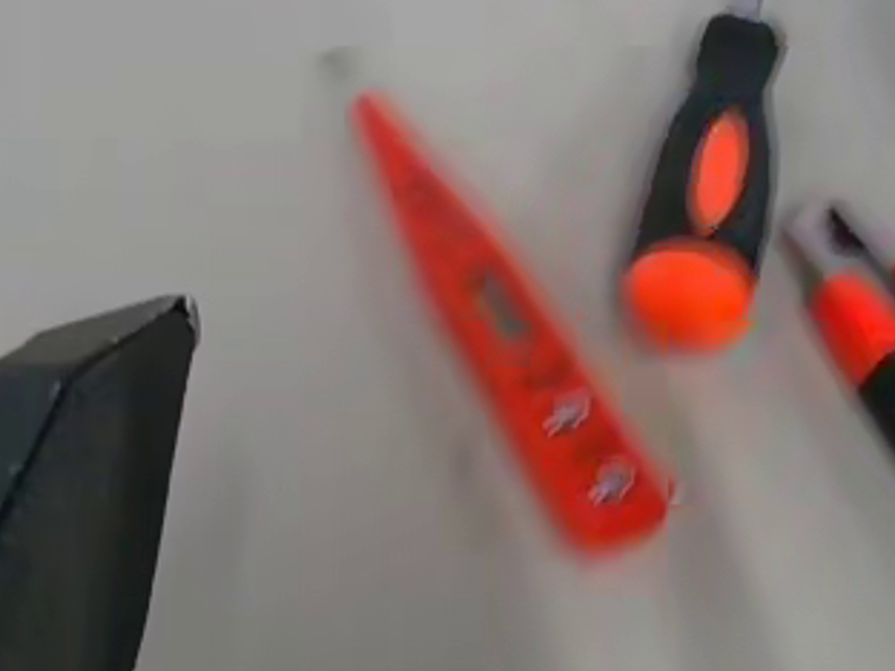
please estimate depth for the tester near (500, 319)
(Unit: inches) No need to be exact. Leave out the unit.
8
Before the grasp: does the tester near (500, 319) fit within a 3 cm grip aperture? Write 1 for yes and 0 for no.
1
